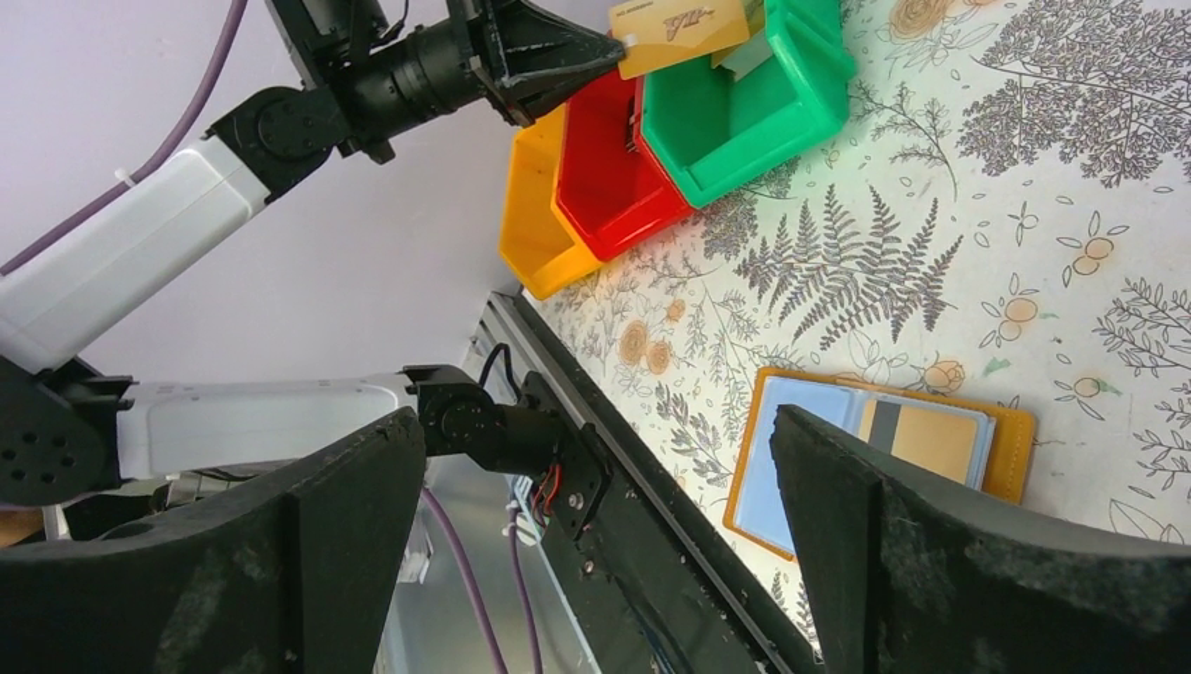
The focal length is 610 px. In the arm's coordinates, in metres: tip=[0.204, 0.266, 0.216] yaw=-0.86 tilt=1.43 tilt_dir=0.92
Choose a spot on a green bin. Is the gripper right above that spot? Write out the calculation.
Green bin: pixel (712, 113)
Going straight down, the gripper lands at: (1014, 505)
Error right in the image ≈ -0.114 m
Error up in the image ≈ 0.306 m
Image right, in the arm's axes = (cos(yaw), sin(yaw)) = (cos(-0.86), sin(-0.86)) = (0.652, -0.758)
Image up, in the arm's axes = (-sin(yaw), cos(yaw)) = (0.758, 0.652)
Move = error right · image right + error up · image up = -0.114 · (0.652, -0.758) + 0.306 · (0.758, 0.652) = (0.158, 0.286) m
Target = tip + move = (0.204, 0.266) + (0.158, 0.286) = (0.362, 0.552) m
Distance to move = √(0.158² + 0.286²) = 0.327 m
Lined up (within 0.02 m)? 0.327 ≥ 0.02, so no
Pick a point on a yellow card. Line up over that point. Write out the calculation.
Yellow card: pixel (672, 31)
Going straight down, the gripper lands at: (1014, 505)
Error right in the image ≈ -0.077 m
Error up in the image ≈ 0.306 m
Image right, in the arm's axes = (cos(yaw), sin(yaw)) = (cos(-0.86), sin(-0.86)) = (0.652, -0.758)
Image up, in the arm's axes = (-sin(yaw), cos(yaw)) = (0.758, 0.652)
Move = error right · image right + error up · image up = -0.077 · (0.652, -0.758) + 0.306 · (0.758, 0.652) = (0.182, 0.258) m
Target = tip + move = (0.204, 0.266) + (0.182, 0.258) = (0.386, 0.524) m
Distance to move = √(0.182² + 0.258²) = 0.316 m
Already lined up (within 0.02 m)? 0.316 ≥ 0.02, so no
